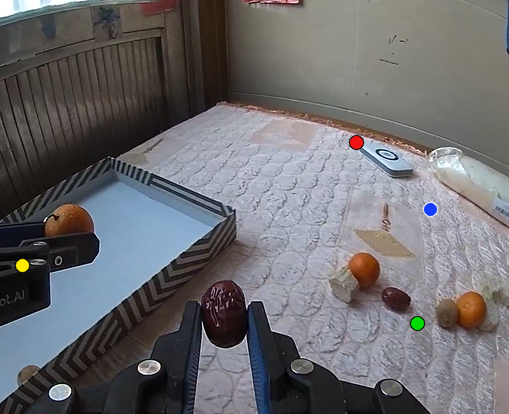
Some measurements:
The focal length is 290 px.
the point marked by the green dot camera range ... 222 mm
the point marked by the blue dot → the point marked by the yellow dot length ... 450 mm
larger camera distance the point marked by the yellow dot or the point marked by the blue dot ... the point marked by the blue dot
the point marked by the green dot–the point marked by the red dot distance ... 386 mm
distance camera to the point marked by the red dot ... 533 mm
